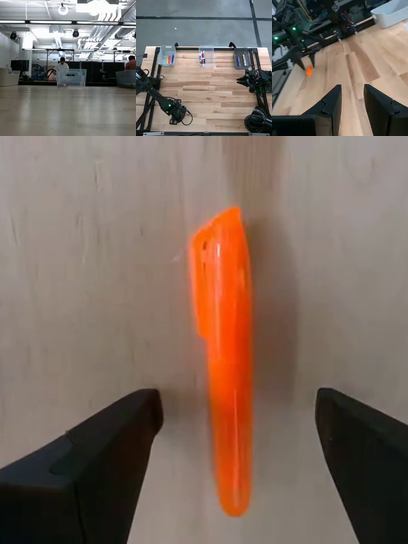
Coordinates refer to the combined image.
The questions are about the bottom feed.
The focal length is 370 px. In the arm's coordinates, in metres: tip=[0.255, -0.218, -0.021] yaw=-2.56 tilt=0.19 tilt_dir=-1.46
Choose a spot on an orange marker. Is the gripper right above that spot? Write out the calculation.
Orange marker: pixel (225, 352)
Spot straight below the gripper: (240, 407)
Error right in the image ~ -0.008 m
Error up in the image ~ 0.023 m
Image right, in the arm's axes = (cos(yaw), sin(yaw)) = (cos(-2.56), sin(-2.56)) = (-0.836, -0.549)
Image up, in the arm's axes = (-sin(yaw), cos(yaw)) = (0.549, -0.836)
Move = error right * image right + error up * image up = -0.008 * (-0.836, -0.549) + 0.023 * (0.549, -0.836) = (0.019, -0.015) m
Target = tip + move = (0.255, -0.218) + (0.019, -0.015) = (0.274, -0.233) m
Length of the move = sqrt(0.019**2 + (-0.015)**2) = 0.024 m
Lined up (within 0.02 m)? 0.024 >= 0.02, so no
